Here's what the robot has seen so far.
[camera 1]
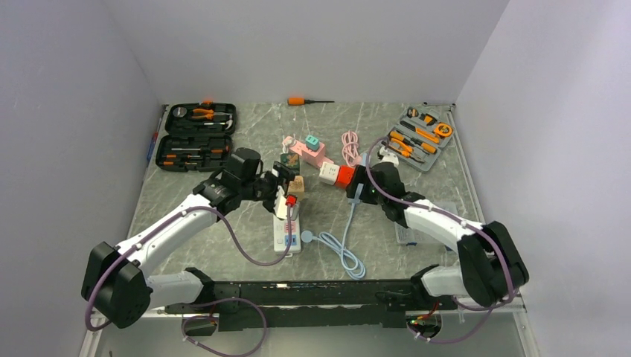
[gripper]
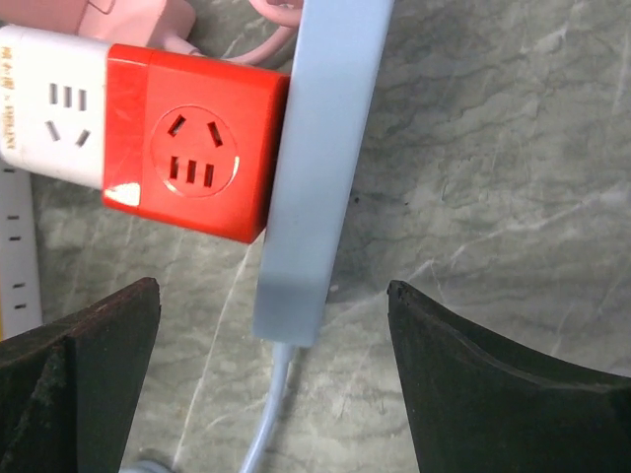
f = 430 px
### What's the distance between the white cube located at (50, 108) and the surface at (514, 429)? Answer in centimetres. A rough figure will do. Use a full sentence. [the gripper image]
The Euclidean distance from the white cube located at (50, 108) to the surface at (514, 429) measures 18 cm.

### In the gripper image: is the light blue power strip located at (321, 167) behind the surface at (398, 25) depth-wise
no

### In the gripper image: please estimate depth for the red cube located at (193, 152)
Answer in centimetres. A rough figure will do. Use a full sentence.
Measured from the camera, the red cube located at (193, 152) is 14 cm away.

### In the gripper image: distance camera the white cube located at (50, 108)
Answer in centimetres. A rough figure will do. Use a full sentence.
The z-distance from the camera to the white cube located at (50, 108) is 16 cm.

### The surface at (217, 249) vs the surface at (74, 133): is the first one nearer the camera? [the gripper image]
no

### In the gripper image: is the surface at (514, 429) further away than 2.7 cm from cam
yes

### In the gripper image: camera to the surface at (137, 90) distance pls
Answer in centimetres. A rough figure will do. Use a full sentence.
The surface at (137, 90) appears at a camera distance of 14 cm.

